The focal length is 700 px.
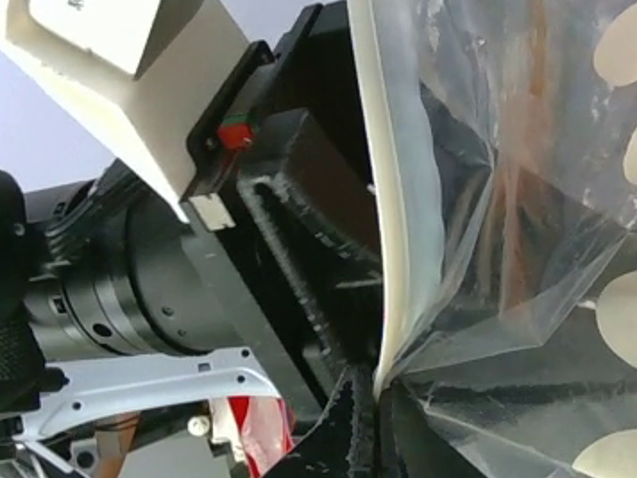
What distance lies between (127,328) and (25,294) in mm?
29

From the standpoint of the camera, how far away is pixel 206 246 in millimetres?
162

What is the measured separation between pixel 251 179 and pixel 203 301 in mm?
56

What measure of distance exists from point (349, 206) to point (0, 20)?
0.253 ft

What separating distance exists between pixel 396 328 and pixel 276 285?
50 millimetres

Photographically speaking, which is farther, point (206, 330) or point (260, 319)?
point (206, 330)

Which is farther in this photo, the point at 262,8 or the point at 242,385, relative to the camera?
the point at 262,8

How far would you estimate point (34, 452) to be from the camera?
823 mm

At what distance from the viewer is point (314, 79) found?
179 millimetres

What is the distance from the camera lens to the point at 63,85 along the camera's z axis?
147 mm

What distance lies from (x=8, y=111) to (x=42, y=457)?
1.283ft

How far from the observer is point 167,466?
252.3cm

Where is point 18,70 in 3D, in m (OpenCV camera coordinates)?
(-0.275, -0.154, 0.684)

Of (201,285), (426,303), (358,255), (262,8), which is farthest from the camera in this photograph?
(262,8)

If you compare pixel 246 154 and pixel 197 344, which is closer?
pixel 246 154

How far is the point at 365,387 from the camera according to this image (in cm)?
12.8

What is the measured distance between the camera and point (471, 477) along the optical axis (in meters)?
0.086

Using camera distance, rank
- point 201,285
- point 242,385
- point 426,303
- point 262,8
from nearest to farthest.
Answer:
point 426,303 → point 201,285 → point 242,385 → point 262,8

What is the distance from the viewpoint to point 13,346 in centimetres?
21.0

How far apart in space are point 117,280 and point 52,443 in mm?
823

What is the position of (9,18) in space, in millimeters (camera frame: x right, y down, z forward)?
(-59, -42, 144)

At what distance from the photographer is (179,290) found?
19.1 cm

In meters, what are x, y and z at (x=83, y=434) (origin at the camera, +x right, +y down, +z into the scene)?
(-0.310, 0.259, 0.940)
